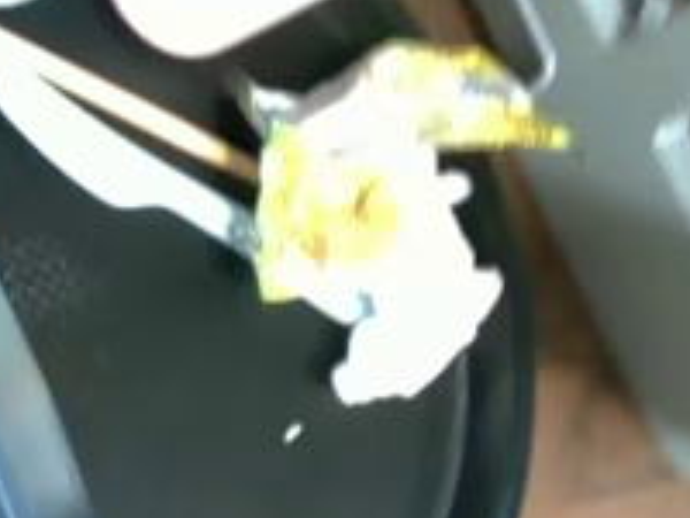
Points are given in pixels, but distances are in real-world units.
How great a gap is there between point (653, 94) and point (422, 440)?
0.151m

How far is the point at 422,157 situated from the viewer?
40.0 cm

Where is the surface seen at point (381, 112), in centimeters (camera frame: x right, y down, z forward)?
(1.0, -4.9, 39.1)

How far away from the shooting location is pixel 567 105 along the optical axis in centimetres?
45.8

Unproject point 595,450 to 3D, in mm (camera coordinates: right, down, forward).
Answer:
(94, 75, 458)

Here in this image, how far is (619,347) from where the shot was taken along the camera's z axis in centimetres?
47.5

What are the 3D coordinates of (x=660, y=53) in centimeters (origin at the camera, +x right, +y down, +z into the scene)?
(10.8, -7.2, 42.8)

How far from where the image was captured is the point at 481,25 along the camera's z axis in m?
0.493

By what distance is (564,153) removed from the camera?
18.36 inches

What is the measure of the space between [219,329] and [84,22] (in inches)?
4.48

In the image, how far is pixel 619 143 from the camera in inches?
17.68

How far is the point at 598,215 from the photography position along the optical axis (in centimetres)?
46.4

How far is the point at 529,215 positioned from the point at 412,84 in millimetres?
101

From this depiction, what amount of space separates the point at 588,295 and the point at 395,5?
0.140 meters

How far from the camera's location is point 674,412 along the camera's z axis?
1.532 ft

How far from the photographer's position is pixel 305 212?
36.9 centimetres

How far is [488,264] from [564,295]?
0.057 metres
